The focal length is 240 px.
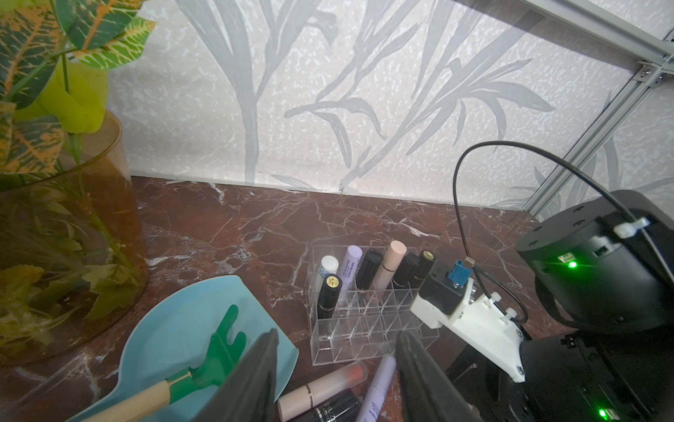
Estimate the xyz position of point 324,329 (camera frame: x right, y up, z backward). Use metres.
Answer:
(-0.013, -0.124, -0.263)

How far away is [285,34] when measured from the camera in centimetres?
36.7

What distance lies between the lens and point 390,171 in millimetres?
560

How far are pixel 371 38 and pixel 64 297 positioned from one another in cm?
49.0

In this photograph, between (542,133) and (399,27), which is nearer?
(399,27)

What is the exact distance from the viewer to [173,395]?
0.609ft

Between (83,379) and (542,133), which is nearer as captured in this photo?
(83,379)

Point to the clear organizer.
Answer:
[368,328]

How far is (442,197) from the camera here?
25.38 inches

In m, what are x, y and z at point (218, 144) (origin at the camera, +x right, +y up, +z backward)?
(-0.219, 0.115, -0.441)

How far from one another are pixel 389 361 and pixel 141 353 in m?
0.25

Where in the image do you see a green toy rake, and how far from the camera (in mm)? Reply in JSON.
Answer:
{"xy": [218, 347], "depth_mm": 234}

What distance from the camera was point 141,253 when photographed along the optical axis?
263mm

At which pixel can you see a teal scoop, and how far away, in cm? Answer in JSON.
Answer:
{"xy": [174, 347], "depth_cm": 23.3}

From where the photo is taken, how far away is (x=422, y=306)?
20.8 cm

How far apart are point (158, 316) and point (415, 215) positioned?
0.47 meters

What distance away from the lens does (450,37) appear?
1.371 ft

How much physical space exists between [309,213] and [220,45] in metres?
0.28

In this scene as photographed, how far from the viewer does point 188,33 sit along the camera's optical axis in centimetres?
34.2

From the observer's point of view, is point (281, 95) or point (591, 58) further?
point (591, 58)
